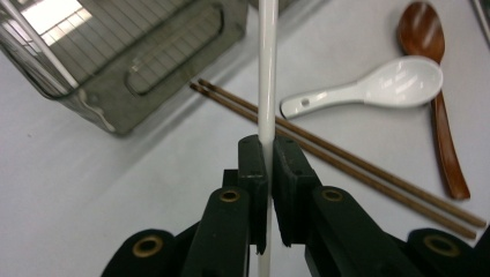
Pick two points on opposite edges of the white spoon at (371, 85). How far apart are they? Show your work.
Real span: about 12.7 cm
Edge pixels: (292, 96), (442, 77)
Span in pixels = sqrt((442 - 292)^2 + (96 - 77)^2) = 151 px
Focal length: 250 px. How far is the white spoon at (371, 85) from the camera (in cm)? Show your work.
Depth = focal length * real span / span in pixels = 250 * 12.7 / 151 = 21.0 cm
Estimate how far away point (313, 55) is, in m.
0.233
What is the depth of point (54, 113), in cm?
20.5
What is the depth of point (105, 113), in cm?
16.0
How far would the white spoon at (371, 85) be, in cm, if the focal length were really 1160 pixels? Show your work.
Depth = focal length * real span / span in pixels = 1160 * 12.7 / 151 = 97.6 cm
